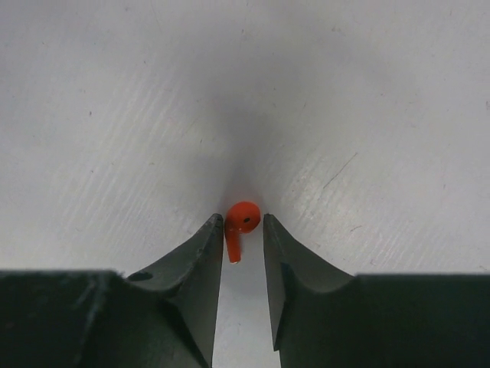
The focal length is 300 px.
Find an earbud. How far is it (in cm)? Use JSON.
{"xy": [242, 218], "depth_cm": 14.7}
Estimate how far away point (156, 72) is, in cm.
14.1
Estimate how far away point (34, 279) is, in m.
0.034
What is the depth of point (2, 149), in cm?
14.8
